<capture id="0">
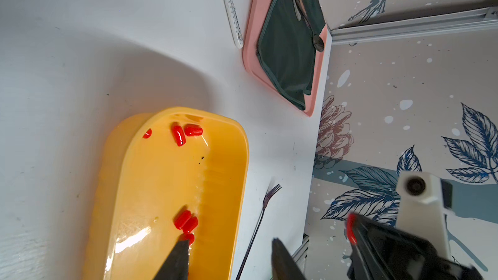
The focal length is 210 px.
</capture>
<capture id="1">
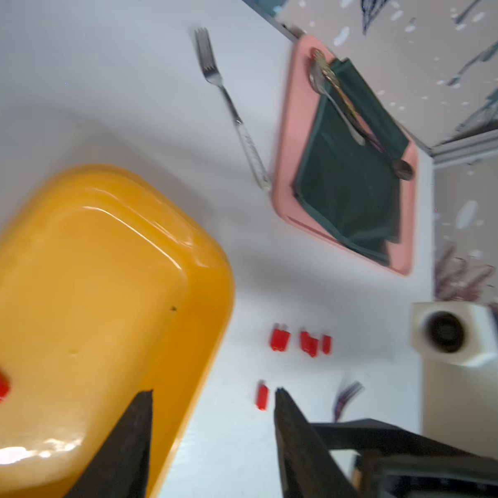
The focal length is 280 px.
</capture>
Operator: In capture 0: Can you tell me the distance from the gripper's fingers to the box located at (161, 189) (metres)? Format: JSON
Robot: {"value_m": 0.171}
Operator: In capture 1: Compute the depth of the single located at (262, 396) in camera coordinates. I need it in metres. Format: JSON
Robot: {"value_m": 0.326}
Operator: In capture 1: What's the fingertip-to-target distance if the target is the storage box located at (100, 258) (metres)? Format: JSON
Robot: {"value_m": 0.178}
